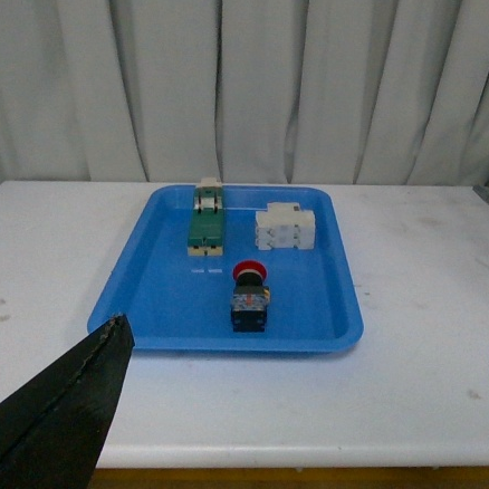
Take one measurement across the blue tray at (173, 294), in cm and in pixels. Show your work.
Actual size ≈ 26.8 cm
Edge pixels: (115, 266), (348, 270)
Size in the image = √((348 − 115)² + (270 − 266)²) = 233 px
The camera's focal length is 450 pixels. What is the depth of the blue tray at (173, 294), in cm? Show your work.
Distance = focal length × actual size / size in the image = 450 × 26.8 / 233 = 51.8 cm
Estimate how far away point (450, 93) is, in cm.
66.2
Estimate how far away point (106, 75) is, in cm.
65.3
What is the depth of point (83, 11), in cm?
60.5
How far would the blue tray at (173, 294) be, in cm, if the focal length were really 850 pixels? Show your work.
Distance = focal length × actual size / size in the image = 850 × 26.8 / 233 = 97.8 cm
